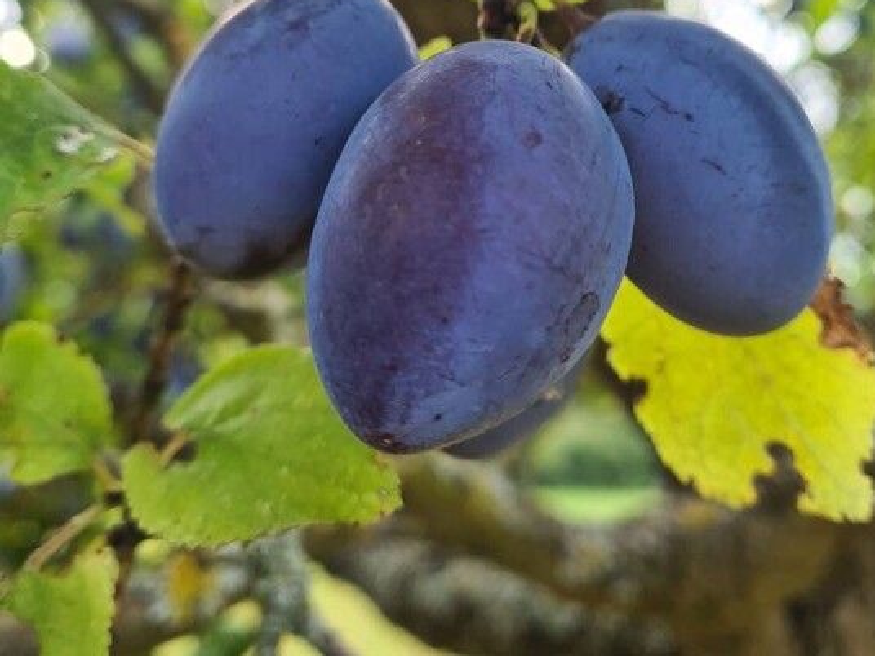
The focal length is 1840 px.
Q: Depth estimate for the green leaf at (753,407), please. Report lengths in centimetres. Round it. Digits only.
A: 26
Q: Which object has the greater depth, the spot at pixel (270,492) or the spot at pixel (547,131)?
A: spot at pixel (270,492)
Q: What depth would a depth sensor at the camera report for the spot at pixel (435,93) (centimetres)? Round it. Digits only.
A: 20
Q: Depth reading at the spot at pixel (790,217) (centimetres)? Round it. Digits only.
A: 22
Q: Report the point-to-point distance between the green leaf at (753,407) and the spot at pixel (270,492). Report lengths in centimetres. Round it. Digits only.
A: 7
